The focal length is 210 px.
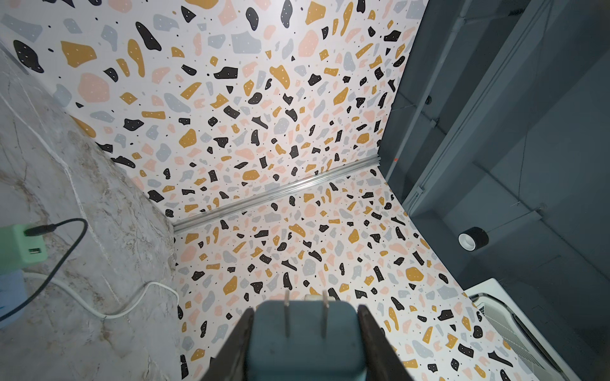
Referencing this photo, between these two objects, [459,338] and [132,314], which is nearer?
[132,314]

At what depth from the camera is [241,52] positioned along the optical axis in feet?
1.689

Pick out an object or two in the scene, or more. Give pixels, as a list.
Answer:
- black lead (39, 230)

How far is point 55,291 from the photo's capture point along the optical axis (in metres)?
0.307

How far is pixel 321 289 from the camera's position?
76.7 cm

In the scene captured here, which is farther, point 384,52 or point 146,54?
point 384,52

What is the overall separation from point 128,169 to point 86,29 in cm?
31.9

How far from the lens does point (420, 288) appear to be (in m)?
0.799

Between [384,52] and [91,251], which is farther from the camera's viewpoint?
[384,52]

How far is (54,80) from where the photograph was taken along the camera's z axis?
0.421 m

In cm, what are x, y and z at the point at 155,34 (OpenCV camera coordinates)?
(-29.4, -31.0, 43.3)

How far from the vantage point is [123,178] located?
0.565m

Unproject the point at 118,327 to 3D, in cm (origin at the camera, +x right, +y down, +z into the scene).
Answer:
(-34.4, 22.8, 40.3)

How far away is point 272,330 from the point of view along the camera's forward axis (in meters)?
0.077

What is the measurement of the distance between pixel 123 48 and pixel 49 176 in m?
0.265

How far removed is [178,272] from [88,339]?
0.439 metres

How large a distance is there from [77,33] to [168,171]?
0.341 m

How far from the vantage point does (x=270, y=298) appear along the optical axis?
73.5 cm
